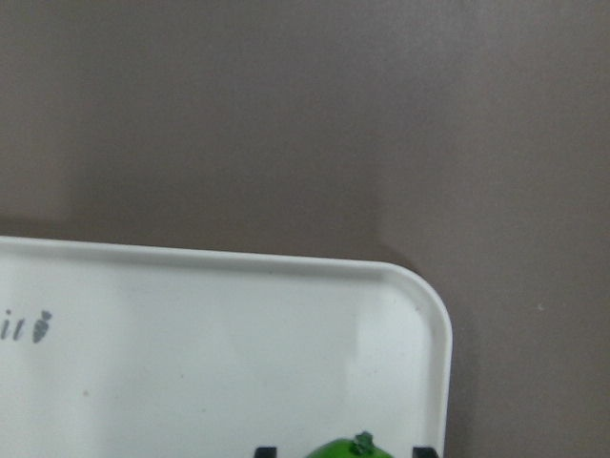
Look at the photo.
From where this photo was taken, how far away is the spot at (x=567, y=313)? Answer: 20.5 centimetres.
depth of the spot at (x=467, y=81) Answer: 20.1 centimetres.
depth from camera for the spot at (x=518, y=29) Answer: 19.8 centimetres.
How far into the scene is the spot at (x=426, y=259), counting from the camera? Answer: 20.6 centimetres.
Depth estimate for the spot at (x=48, y=409), please. Answer: 21.8 centimetres.
How far into the scene is the spot at (x=358, y=39), counting from the camera? Answer: 20.2 centimetres.
Would you say the spot at (x=552, y=190) sits under 10 centimetres away from the camera? Answer: No.
